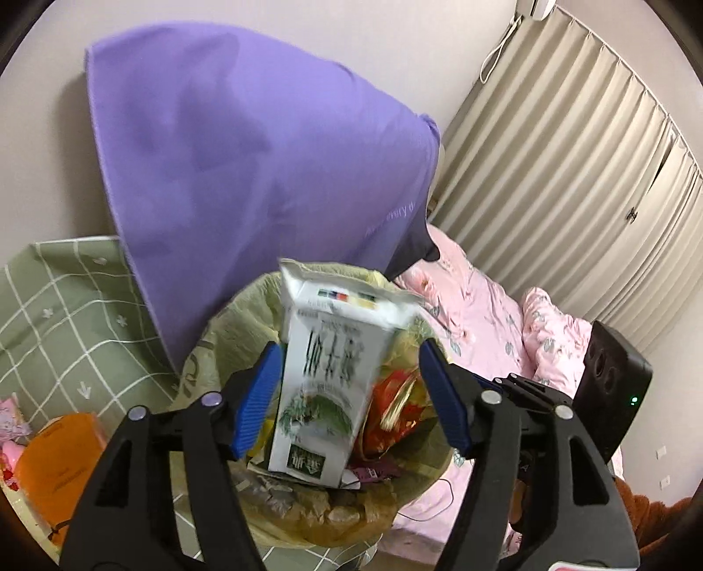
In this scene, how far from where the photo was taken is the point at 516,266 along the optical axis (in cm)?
160.9

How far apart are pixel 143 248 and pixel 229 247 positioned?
73 mm

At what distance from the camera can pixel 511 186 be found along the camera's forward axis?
1438mm

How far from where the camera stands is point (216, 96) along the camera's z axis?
152mm

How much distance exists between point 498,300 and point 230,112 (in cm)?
143.1

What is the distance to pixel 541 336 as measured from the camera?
1.082 m

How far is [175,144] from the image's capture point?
0.495 feet

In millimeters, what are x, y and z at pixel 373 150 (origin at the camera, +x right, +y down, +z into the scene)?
(41, -197, 366)

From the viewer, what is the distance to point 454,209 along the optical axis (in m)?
1.701

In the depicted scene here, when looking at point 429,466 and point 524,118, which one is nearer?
point 429,466

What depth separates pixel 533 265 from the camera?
1540 mm

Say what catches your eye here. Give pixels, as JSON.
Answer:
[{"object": "yellow trash bag", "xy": [307, 514]}]

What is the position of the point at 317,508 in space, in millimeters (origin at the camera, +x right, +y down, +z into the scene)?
(-18, 142, 124)

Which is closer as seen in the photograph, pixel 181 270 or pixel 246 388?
pixel 246 388

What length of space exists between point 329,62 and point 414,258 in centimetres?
78.3

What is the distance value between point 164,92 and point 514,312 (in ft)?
5.451

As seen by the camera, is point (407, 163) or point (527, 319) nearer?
point (407, 163)

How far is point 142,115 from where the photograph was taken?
0.121 meters
